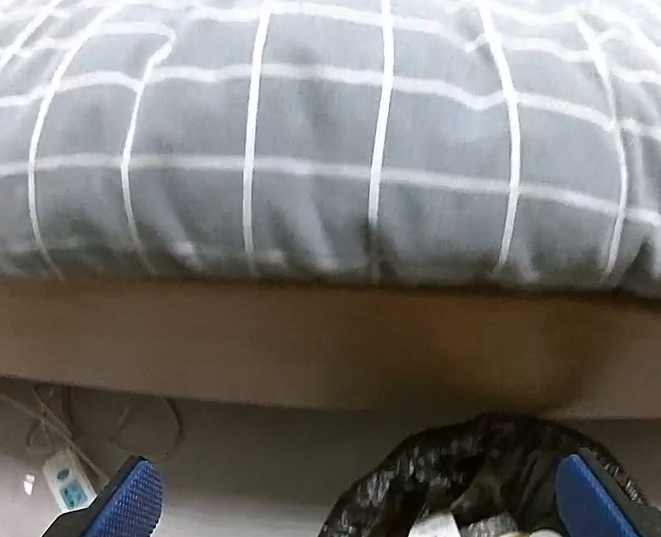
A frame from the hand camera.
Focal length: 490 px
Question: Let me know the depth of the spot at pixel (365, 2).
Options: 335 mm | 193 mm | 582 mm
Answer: 193 mm

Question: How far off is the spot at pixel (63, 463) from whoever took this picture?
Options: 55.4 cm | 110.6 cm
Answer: 55.4 cm

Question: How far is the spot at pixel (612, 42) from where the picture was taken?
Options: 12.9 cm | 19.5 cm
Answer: 19.5 cm

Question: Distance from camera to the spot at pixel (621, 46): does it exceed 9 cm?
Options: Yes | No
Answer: Yes

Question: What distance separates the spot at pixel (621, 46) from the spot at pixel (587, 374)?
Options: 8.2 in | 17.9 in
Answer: 8.2 in

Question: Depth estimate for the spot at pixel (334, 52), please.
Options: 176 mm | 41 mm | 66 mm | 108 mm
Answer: 176 mm

